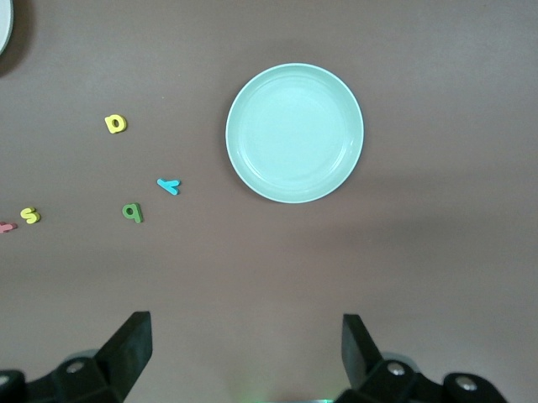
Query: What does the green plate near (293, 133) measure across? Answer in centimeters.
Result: About 19.9 cm
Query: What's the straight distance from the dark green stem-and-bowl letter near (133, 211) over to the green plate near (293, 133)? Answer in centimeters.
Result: About 27.9 cm
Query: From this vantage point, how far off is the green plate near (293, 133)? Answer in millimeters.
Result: About 486 mm
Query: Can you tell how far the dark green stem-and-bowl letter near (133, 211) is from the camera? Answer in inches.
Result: About 20.1 in
